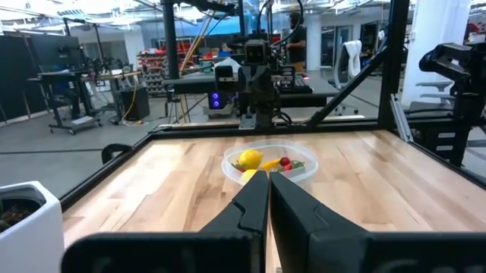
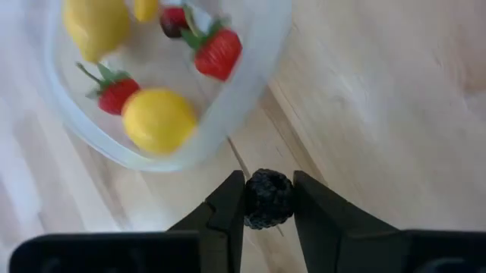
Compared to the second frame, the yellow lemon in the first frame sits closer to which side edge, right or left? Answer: right
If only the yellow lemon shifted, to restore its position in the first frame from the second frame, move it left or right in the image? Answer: right
